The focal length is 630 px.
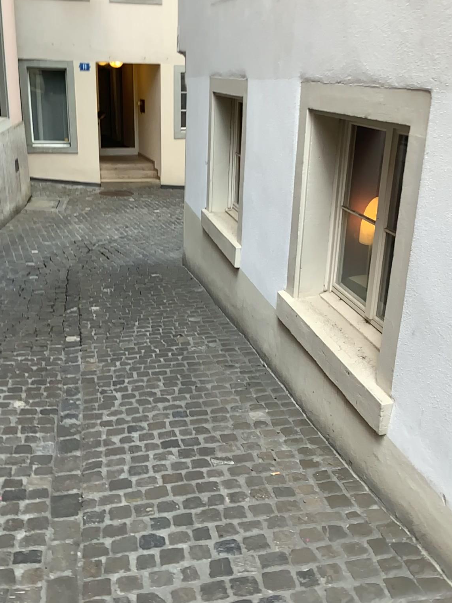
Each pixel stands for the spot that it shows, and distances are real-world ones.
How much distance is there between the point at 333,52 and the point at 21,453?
2.35 meters

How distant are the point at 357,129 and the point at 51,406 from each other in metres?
2.24

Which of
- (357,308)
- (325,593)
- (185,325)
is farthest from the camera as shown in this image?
(185,325)

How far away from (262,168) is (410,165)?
6.00 ft

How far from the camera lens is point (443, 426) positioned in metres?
2.13

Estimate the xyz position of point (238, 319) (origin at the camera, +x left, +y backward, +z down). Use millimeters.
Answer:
(-94, -4691, 137)

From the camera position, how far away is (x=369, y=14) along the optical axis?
250 cm

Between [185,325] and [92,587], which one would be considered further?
[185,325]

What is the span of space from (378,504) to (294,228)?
1.52 meters

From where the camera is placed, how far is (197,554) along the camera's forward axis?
7.41 feet

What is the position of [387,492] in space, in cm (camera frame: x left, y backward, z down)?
(-64, -252, 75)

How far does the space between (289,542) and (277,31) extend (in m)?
2.75

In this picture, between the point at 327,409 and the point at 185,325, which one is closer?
the point at 327,409

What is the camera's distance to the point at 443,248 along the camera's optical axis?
82.6 inches

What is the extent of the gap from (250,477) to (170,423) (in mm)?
656

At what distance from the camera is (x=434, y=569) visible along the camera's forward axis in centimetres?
217

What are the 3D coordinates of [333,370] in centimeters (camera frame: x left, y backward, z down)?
(-51, -300, 33)

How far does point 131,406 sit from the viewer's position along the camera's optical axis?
3.47 m

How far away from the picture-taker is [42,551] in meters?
2.28

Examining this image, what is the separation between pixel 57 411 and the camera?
3384mm

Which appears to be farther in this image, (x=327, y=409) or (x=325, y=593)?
(x=327, y=409)

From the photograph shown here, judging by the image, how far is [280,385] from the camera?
3.72 m

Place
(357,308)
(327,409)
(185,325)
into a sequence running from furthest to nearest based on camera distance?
(185,325), (357,308), (327,409)
